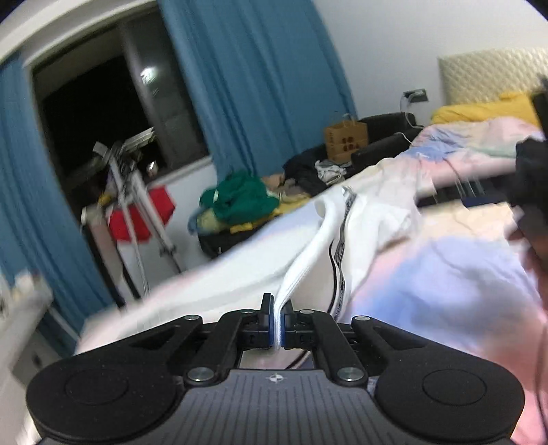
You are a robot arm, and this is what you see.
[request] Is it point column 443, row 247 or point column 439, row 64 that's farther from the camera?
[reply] I'd go with point column 439, row 64.
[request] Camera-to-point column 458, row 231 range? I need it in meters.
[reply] That's 0.42 m.
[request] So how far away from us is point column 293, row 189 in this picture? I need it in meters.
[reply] Close to 1.52 m.
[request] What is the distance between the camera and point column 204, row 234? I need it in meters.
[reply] Around 1.49 m.
